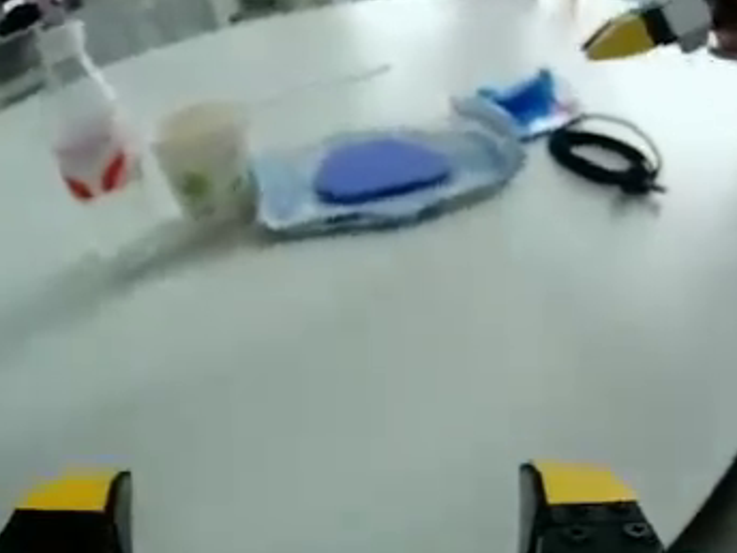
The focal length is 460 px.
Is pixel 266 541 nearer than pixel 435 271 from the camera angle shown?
Yes

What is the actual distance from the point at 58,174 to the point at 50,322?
272mm

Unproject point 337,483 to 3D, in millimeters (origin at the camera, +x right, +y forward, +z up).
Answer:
(-12, 187, -91)

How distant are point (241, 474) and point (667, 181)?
0.43m

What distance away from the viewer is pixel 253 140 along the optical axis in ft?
1.45

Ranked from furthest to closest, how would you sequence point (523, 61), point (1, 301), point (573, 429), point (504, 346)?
point (523, 61) → point (1, 301) → point (504, 346) → point (573, 429)

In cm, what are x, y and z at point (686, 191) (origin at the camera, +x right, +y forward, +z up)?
(30.6, 35.1, 7.9)

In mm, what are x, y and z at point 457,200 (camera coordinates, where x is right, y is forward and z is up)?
(66, 331, 56)

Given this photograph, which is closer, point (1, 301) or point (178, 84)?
point (1, 301)

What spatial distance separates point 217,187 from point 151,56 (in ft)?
2.54

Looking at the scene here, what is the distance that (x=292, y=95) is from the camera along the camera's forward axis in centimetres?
53.4

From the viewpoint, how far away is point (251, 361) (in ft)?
0.78

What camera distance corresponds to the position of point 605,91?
532 millimetres

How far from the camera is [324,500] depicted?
0.18 metres

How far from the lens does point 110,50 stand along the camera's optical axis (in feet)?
3.54

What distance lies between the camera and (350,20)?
0.88 m

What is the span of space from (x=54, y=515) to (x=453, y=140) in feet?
1.25

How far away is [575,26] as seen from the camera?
2.812ft

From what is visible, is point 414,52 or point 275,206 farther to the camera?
point 414,52

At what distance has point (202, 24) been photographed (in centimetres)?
116.8

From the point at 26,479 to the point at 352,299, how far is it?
8.59 inches

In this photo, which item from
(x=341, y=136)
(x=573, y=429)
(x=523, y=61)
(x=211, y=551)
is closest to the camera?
(x=211, y=551)

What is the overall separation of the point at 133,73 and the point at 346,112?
552 mm
